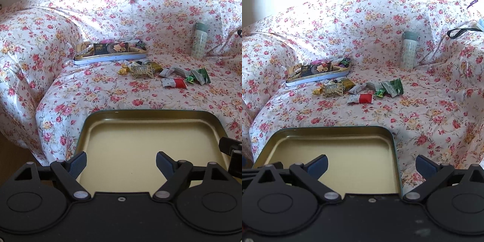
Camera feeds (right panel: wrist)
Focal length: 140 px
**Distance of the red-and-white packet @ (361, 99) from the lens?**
39.7 centimetres

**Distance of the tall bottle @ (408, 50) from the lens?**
54.9 centimetres

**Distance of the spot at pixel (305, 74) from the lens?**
54.4 centimetres

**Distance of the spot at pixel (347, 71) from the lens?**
55.3 centimetres

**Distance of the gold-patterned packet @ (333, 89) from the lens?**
44.1 centimetres

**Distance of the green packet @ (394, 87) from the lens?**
40.6 centimetres

